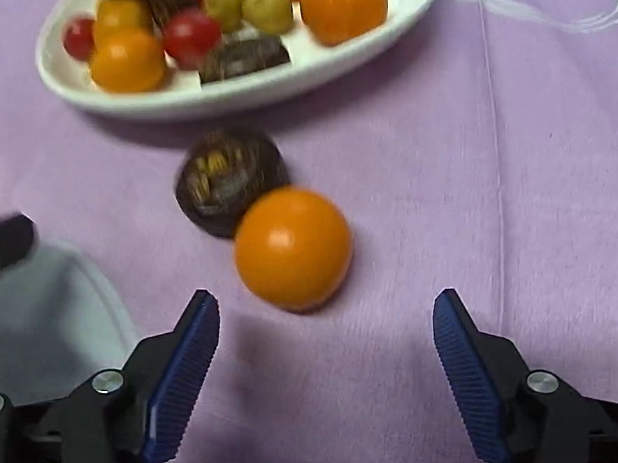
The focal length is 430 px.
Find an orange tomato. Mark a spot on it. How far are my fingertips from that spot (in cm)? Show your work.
Where the fingertips would meet: at (331, 306), depth ≈ 12.9 cm
Orange tomato: at (292, 248), depth ≈ 12.5 cm
Ahead = object depth - fingertip depth = 12.5 - 12.9 = -0.4 cm
Right of the fingertips ≈ -1.1 cm
Down from the fingertips ≈ -1.9 cm
Distance = √(ahead² + right² + down²) = √((-0.4)² + (-1.1)² + (-1.9)²) = 2.2 cm
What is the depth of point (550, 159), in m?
0.164
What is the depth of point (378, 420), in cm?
11.8
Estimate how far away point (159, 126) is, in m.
0.202
